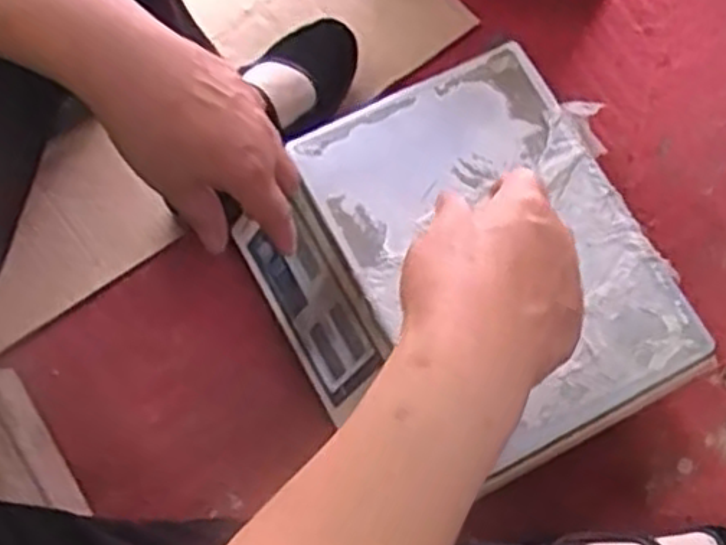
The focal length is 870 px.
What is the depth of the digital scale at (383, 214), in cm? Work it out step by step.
Endpoints: (367, 105), (564, 452)
True span ≈ 34.8 cm
Span in the image = √((564 − 367)² + (452 − 105)²) = 399 px
Depth = focal length × true span ÷ span in the image = 870 × 34.8 ÷ 399 = 75.9 cm
